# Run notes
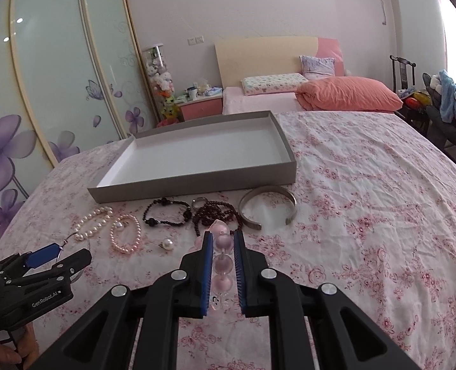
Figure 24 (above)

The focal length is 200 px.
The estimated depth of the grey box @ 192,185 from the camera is 10.0 inches.
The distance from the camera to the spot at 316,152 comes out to 11.8 inches.
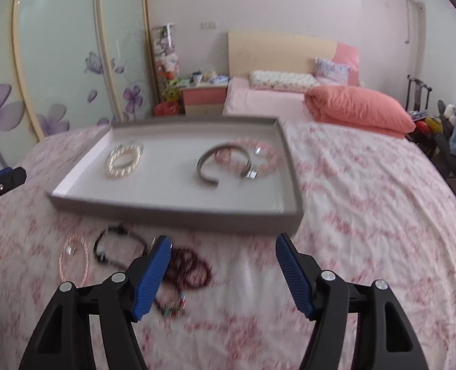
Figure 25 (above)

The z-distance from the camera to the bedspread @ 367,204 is 8.0 inches.
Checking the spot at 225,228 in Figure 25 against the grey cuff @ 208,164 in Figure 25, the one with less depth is the spot at 225,228 in Figure 25.
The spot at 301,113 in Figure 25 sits 46.9 inches from the camera.
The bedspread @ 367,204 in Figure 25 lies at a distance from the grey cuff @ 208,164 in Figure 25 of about 8.7 inches.
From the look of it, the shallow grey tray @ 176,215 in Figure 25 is 6.6 inches from the camera.
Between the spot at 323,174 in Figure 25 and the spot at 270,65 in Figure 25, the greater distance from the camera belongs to the spot at 270,65 in Figure 25.
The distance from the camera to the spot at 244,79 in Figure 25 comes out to 71.6 inches.
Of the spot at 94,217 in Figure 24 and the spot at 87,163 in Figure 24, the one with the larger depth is the spot at 87,163 in Figure 24.
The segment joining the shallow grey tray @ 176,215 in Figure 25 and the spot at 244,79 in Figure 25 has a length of 79.0 inches.
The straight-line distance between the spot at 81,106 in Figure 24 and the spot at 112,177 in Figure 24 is 47.8 inches.
